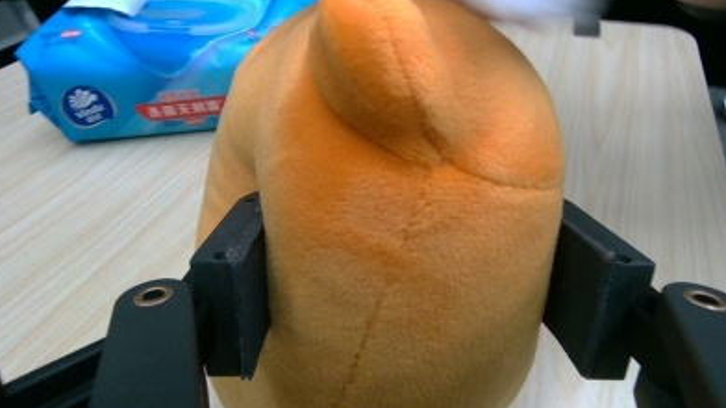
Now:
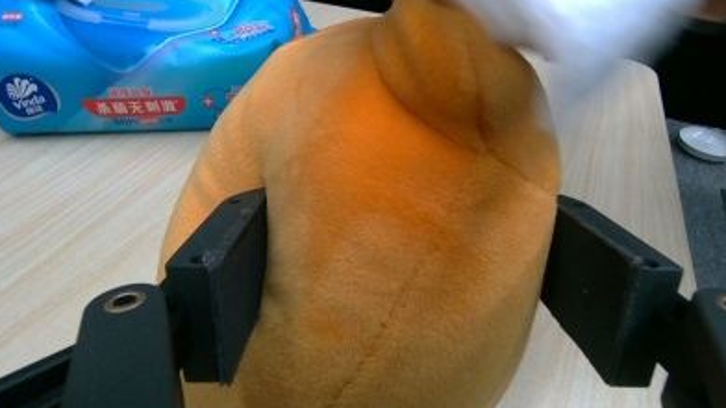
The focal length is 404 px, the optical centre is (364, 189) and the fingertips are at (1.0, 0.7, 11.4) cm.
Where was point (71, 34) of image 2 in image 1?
[123, 45]
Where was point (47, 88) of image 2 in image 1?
[104, 97]
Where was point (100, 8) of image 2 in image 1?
[146, 19]
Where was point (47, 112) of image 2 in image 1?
[105, 119]
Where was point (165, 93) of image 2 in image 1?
[210, 94]
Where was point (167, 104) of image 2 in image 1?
[212, 104]
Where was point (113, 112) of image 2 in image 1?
[163, 115]
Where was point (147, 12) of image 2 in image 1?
[188, 19]
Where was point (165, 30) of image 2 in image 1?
[206, 34]
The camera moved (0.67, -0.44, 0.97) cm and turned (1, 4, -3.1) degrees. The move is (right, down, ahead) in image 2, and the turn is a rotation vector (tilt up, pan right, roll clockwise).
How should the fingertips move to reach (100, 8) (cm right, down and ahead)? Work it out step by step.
Same point in image 1: (146, 19)
Lens distortion: small
With the camera's turn undone = (146, 19) rotated by (-1, -4, 3.1) degrees = (120, 8)
Shift in x = 120 - 100 = 20 px
Pixels from centre = 120 - 364 = -244 px
Depth = (focal length * move right - pixels from centre * move ahead) / shift = (404 * 0.67 - (-244) * 0.97) / 20 = (270.68 - (-236.68)) / 20 = 507.36 / 20 = 25.4 cm
Right of the camera ~ -16.8 cm
Down from the camera ~ -11.5 cm
From the fingertips = (right, down, depth) - fingertips = (-16.8, -11.5, 25.4) - (1.0, 0.7, 11.4) = (-17.8, -12.2, 14.0) cm
Is that point where the fingertips would close? no
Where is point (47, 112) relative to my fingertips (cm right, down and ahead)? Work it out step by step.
Same point in image 1: (105, 119)
Lens distortion: small, but the point shifts too little to triangulate reliably
Depth ~ 24.5 cm
Right of the camera ~ -19.5 cm
Down from the camera ~ -4.8 cm
From the fingertips = (right, down, depth) - fingertips = (-19.5, -4.8, 24.5) - (1.0, 0.7, 11.4) = (-20.5, -5.5, 13.1) cm
Is that point where the fingertips would close? no
